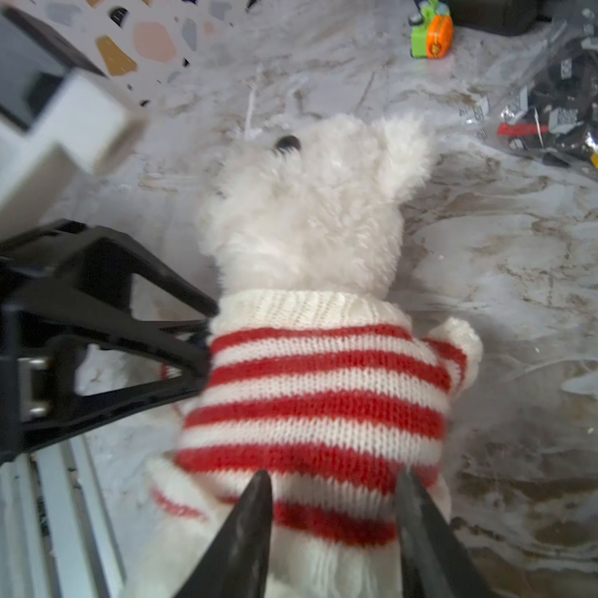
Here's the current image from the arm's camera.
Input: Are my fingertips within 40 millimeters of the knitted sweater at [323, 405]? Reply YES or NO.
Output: YES
